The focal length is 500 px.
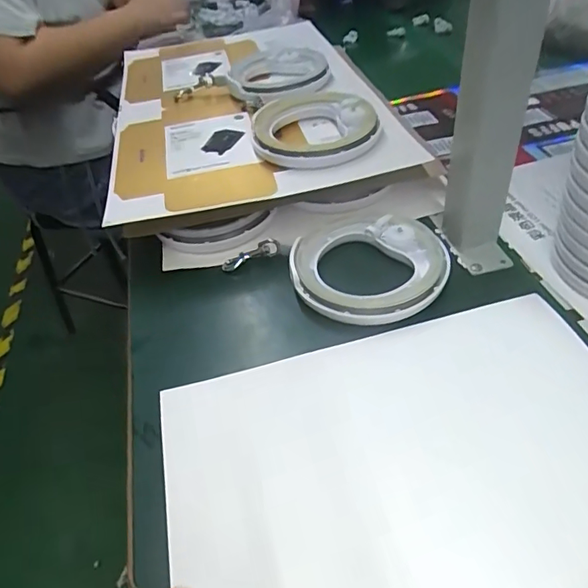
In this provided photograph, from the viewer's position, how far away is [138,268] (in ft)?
1.59

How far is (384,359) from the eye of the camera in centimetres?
39.3

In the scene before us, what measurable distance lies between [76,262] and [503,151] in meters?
1.21

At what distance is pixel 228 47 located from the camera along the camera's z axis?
2.427 ft

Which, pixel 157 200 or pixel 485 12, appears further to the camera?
pixel 157 200

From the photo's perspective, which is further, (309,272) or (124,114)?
(124,114)

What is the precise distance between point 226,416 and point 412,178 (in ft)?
0.96

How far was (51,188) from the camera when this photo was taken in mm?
1054

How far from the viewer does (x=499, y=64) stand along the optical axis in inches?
13.07

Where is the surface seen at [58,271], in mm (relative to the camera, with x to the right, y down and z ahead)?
(-645, -62, 1367)

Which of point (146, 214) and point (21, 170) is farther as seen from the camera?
point (21, 170)

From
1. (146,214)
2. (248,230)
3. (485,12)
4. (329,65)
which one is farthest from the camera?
(329,65)

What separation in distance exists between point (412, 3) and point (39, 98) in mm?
755

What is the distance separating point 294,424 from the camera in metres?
0.40

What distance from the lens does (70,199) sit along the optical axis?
1.07 m

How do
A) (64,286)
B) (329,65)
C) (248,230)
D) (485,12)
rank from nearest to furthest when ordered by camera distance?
1. (485,12)
2. (248,230)
3. (329,65)
4. (64,286)

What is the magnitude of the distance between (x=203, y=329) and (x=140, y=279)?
0.09 metres

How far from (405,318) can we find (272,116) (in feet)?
0.88

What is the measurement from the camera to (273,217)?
0.50m

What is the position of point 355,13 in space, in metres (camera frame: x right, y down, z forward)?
(0.129, -0.585, 1.042)

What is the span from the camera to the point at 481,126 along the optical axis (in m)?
0.37

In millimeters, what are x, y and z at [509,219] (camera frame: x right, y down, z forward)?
(210, -73, 486)

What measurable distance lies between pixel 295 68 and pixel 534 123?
0.31 metres
